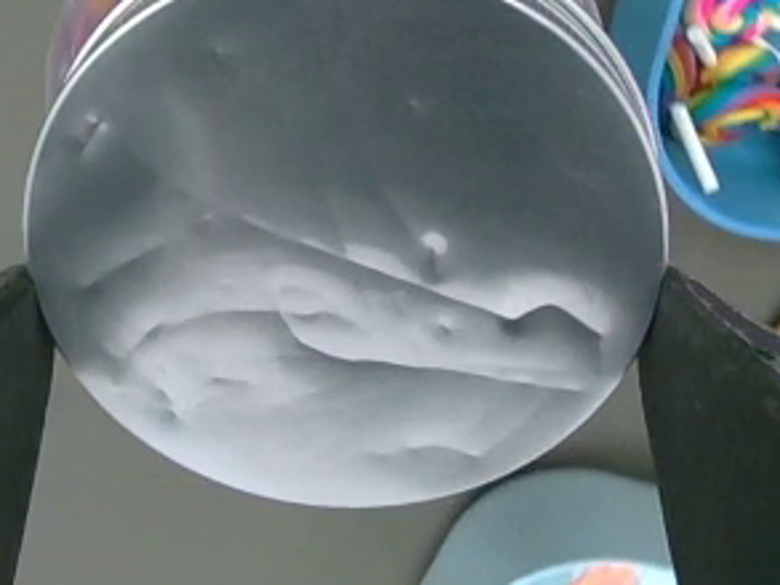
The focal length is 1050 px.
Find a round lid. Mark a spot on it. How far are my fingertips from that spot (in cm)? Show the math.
Where the fingertips would meet: pixel (349, 302), depth ≈ 14.9 cm
Round lid: pixel (350, 206), depth ≈ 12.7 cm
Forward = object depth − fingertip depth = 12.7 − 14.9 = -2.2 cm
Right of the fingertips ≈ 0.1 cm
Down from the fingertips ≈ -1.5 cm
Straight-line distance = √(forward² + right² + down²) = √((-2.2)² + 0.1² + (-1.5)²) = 2.7 cm
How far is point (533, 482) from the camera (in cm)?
30.5
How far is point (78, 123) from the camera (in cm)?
12.7
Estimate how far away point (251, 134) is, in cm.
12.5
